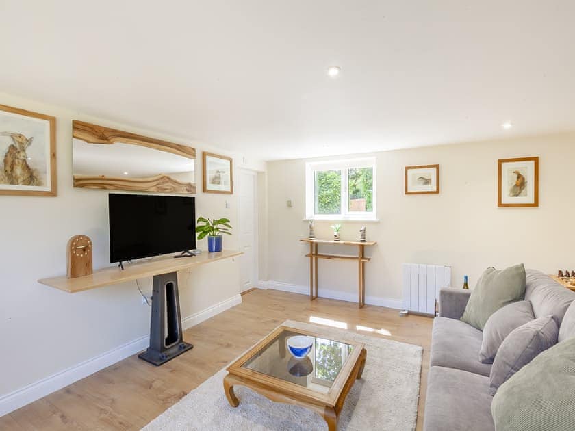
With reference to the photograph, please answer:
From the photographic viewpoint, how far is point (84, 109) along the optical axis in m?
2.34

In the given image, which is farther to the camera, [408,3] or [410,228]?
[410,228]

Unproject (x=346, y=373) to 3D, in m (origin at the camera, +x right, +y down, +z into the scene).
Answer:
(0.38, 1.02, 1.83)

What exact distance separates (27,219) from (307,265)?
3.50 meters

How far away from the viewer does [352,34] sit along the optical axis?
1347 mm

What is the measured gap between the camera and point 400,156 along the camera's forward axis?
13.0ft

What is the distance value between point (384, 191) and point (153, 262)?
3117mm

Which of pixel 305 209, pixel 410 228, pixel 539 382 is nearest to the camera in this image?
pixel 539 382

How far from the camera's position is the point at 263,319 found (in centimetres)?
361

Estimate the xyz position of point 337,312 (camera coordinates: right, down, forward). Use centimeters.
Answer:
(69, 132, 388)

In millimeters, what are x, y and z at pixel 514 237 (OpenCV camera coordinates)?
(2696, 256, 3369)

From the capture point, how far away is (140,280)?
2.90m

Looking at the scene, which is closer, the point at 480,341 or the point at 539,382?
the point at 539,382

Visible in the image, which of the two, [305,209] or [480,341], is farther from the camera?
[305,209]

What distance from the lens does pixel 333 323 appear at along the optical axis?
348 cm

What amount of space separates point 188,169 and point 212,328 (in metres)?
1.92

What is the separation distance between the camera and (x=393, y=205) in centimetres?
404

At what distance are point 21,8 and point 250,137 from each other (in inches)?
88.4

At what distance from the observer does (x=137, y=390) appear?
7.31 ft

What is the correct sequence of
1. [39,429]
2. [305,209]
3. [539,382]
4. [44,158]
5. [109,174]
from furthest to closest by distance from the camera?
[305,209], [109,174], [44,158], [39,429], [539,382]

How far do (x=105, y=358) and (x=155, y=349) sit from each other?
1.34 ft

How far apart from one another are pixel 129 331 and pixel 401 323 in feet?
9.96

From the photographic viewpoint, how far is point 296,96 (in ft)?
6.86
